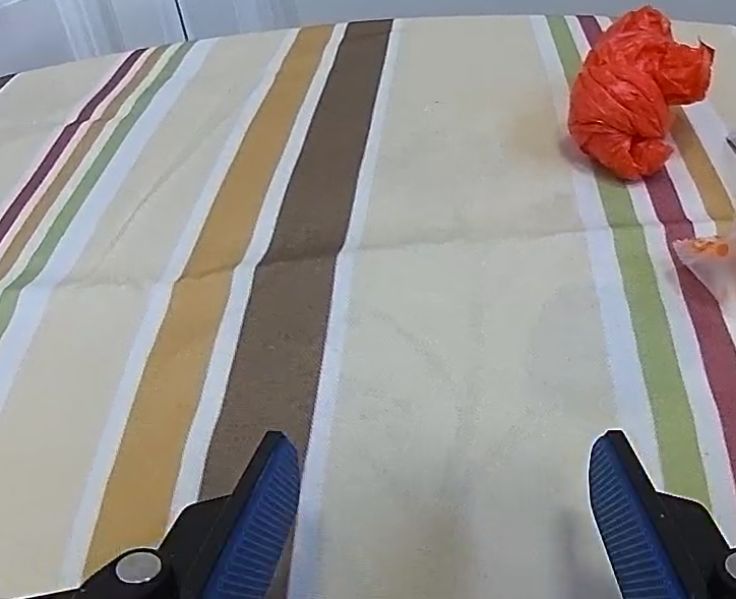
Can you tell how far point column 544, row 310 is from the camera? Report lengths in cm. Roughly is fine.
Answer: Approximately 19 centimeters.
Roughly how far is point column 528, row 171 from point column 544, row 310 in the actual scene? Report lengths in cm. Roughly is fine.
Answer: Roughly 8 centimeters.
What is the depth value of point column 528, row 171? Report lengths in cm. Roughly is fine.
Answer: Around 24 centimeters.
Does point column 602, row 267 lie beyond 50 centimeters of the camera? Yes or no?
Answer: no
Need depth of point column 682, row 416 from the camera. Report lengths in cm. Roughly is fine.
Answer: That's 16 centimeters.
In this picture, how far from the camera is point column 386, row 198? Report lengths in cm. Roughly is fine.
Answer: Somewhere near 24 centimeters.
